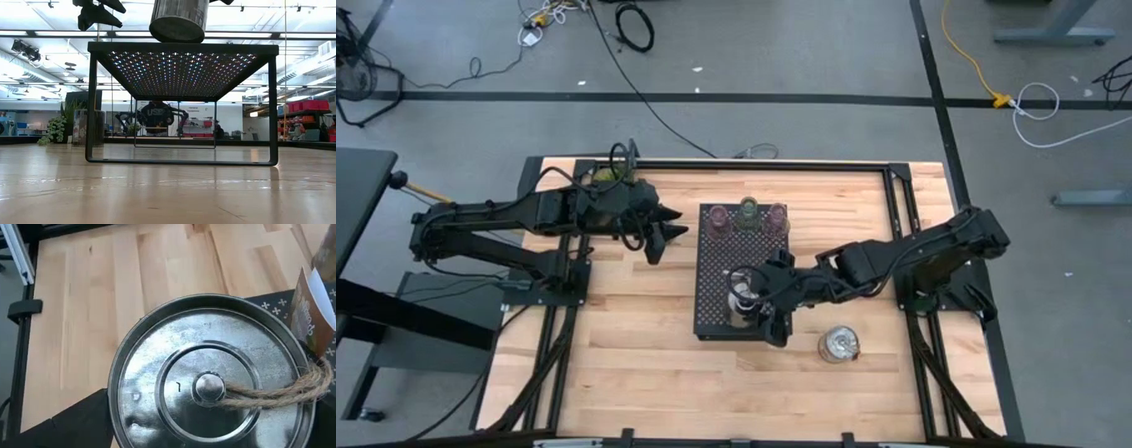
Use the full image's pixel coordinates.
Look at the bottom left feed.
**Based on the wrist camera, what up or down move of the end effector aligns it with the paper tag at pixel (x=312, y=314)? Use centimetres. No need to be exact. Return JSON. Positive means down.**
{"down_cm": -3}

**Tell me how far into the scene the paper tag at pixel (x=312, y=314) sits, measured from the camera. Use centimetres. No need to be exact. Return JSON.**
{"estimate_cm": 10}

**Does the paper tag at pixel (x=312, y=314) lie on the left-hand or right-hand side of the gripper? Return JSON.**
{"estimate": "right"}

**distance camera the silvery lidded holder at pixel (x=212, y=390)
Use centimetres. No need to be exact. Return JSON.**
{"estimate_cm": 9}

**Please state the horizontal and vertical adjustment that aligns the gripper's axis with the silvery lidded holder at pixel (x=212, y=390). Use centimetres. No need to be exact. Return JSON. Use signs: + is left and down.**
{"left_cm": 0, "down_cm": -1}

